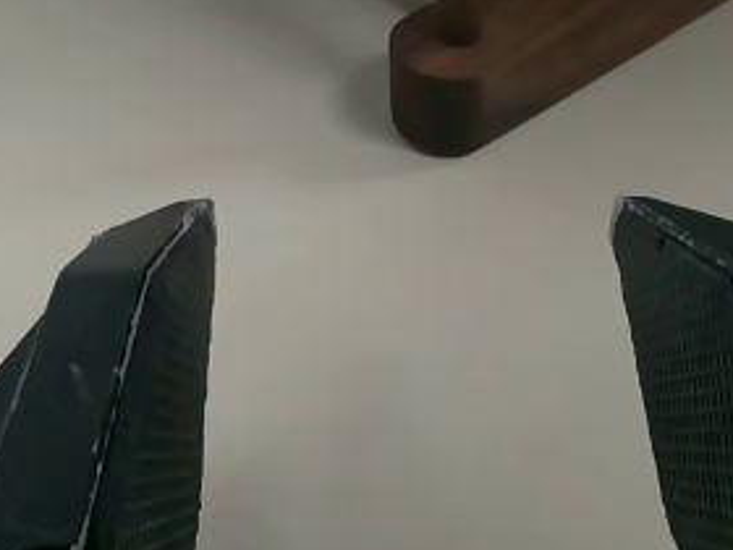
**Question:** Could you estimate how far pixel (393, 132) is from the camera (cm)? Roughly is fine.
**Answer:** Approximately 20 cm.

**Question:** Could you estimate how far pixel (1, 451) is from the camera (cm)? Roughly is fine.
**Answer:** Approximately 7 cm.

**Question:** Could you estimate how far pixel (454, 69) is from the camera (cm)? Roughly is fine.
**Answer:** Approximately 19 cm.

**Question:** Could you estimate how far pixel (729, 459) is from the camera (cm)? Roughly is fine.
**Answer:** Approximately 8 cm.

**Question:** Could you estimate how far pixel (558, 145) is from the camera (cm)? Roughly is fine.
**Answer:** Approximately 20 cm.

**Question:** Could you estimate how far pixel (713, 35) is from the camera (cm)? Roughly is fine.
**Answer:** Approximately 22 cm.

